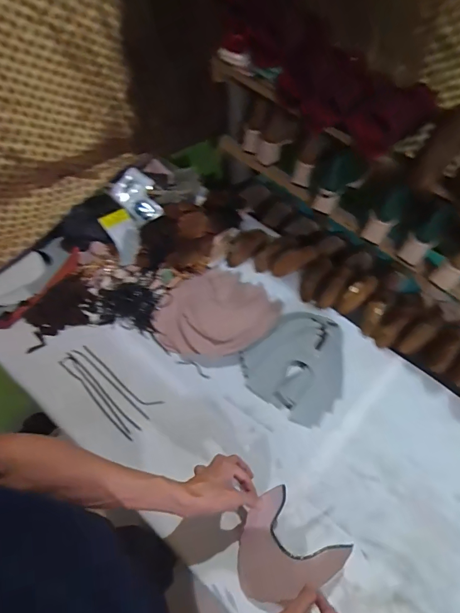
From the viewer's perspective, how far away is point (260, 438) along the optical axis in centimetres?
73.3

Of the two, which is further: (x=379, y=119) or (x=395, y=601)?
(x=379, y=119)

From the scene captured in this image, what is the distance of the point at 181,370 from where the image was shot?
81.5cm

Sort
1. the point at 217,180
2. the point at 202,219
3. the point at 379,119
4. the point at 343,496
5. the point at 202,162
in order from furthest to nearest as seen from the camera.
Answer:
1. the point at 217,180
2. the point at 202,162
3. the point at 202,219
4. the point at 379,119
5. the point at 343,496

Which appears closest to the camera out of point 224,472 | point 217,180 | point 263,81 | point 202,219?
point 224,472

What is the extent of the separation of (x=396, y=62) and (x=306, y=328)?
0.72 metres

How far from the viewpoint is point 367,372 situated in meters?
0.81

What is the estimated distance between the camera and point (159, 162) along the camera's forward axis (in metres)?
1.11

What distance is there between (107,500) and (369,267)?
0.91m

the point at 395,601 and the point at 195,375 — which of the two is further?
the point at 195,375

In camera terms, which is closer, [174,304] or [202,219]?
[174,304]

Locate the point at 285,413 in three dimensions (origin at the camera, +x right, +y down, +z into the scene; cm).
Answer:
(11.1, 21.6, 75.2)

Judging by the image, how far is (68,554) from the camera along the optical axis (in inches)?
12.96

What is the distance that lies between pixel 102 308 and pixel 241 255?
35.9 cm

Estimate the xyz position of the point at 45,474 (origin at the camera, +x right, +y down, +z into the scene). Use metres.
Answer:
(-0.207, 0.190, 0.430)

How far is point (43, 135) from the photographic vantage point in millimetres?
945

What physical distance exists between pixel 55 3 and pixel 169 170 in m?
0.41

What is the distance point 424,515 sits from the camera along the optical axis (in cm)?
64.1

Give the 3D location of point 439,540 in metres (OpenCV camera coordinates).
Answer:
(0.356, 0.398, 0.619)

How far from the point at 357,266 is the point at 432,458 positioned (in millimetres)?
557

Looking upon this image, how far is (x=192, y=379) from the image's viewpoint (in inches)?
31.47

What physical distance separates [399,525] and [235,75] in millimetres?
958

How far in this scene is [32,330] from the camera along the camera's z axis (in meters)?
0.86
